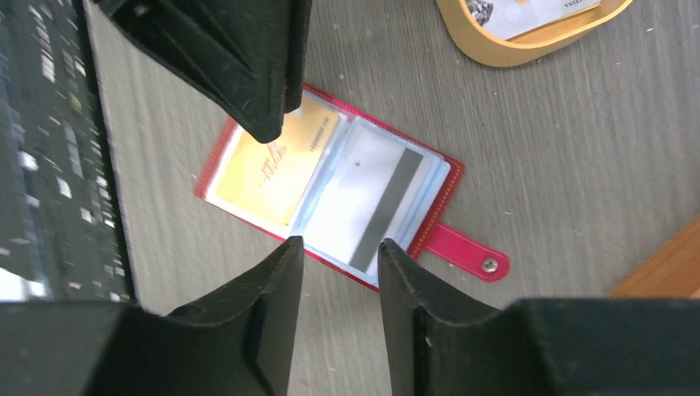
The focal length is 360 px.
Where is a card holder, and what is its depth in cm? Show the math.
Location: (346, 185)
Edges: (224, 127), (507, 272)
Size in the image = √((507 − 224)² + (272 − 127)²) = 318 px
True size ≈ 21.6 cm
Distance from the camera = focal length × true size / size in the image = 360 × 21.6 / 318 = 24.5 cm
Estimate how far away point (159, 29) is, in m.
0.134
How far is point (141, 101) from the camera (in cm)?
25.4
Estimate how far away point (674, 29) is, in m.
0.227
